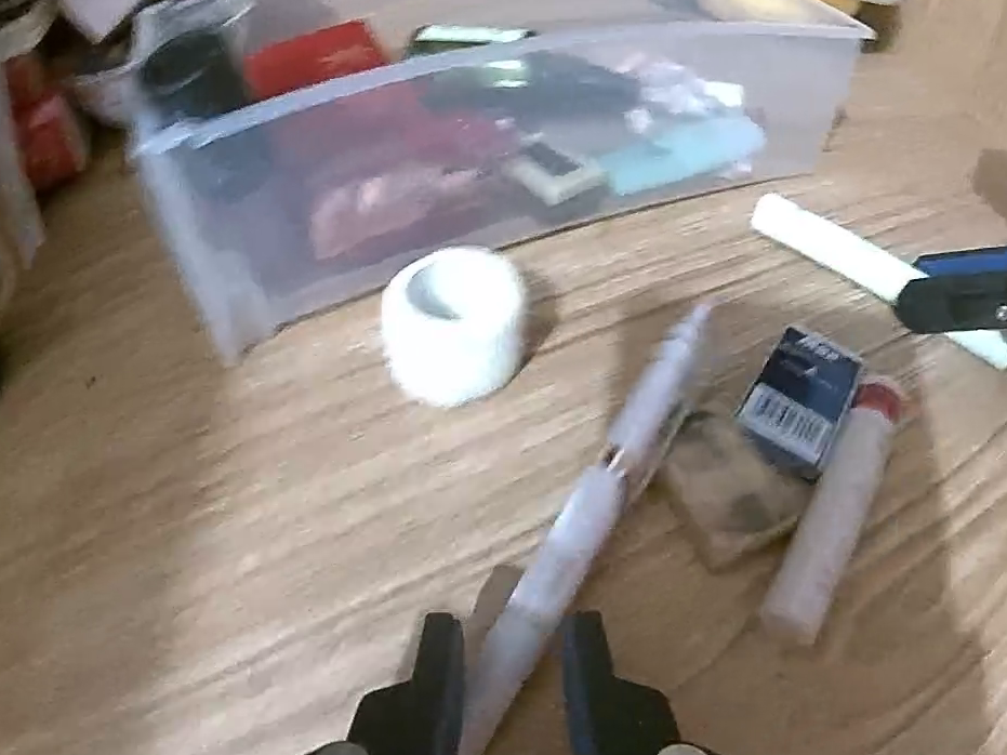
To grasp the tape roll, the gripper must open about 37 mm.
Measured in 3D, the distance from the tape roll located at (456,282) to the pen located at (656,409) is 65 mm.
